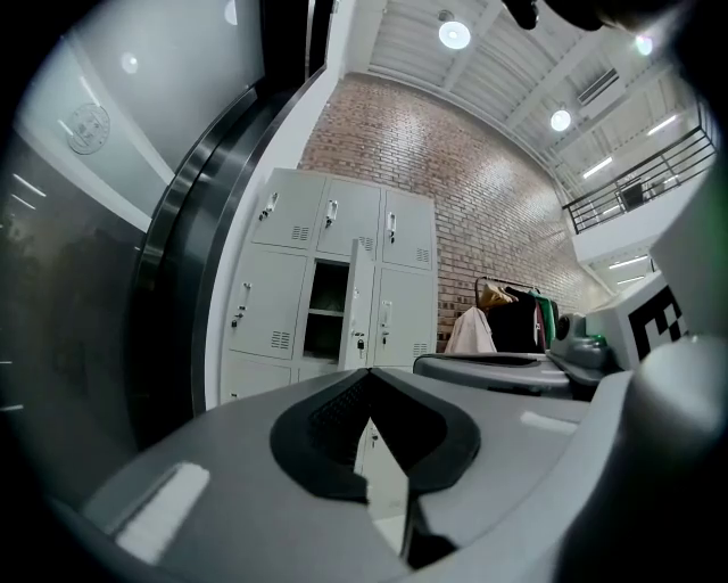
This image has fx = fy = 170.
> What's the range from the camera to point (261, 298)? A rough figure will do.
Around 24 in.
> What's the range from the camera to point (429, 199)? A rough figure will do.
Around 35 in.
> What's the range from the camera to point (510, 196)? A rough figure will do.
Around 73 in.
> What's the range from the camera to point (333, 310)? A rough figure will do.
Around 28 in.
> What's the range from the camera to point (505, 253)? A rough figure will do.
Around 61 in.
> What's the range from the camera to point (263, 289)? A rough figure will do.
Around 24 in.
